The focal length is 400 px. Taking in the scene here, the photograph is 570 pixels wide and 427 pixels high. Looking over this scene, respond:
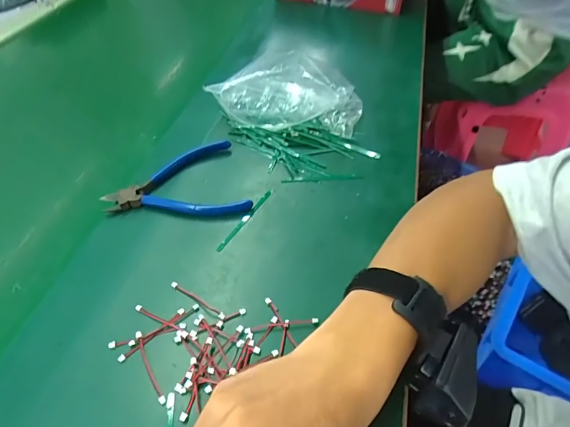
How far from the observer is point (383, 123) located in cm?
50.5

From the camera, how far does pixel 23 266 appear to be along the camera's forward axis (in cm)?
36.0

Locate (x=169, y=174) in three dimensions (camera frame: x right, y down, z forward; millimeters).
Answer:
(-125, -43, 430)

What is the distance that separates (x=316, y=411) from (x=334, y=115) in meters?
0.370

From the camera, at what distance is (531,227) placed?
28.7 centimetres

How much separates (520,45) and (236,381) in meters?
1.094

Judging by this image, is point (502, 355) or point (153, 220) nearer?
point (153, 220)

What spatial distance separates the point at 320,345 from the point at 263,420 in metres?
0.061

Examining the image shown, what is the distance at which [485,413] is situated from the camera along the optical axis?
0.442 metres

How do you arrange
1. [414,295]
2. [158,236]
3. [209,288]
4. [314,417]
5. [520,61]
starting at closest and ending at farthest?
[314,417], [414,295], [209,288], [158,236], [520,61]

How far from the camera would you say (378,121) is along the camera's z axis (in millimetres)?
504

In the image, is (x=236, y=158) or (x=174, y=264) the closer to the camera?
(x=174, y=264)

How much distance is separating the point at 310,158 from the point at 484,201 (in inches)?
7.67

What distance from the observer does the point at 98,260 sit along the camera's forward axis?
0.359m

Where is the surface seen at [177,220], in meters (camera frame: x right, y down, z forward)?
(-0.106, 0.007, 0.389)

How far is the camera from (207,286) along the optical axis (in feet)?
1.108

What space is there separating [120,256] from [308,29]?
0.672 metres

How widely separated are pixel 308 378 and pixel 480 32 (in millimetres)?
1068

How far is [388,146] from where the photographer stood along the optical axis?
45.9cm

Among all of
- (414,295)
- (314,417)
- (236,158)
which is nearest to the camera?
(314,417)

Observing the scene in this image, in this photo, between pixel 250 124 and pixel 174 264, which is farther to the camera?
pixel 250 124

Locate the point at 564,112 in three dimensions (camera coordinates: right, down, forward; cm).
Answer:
(81.8, -29.7, 115.9)

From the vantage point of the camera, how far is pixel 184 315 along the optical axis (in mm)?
318
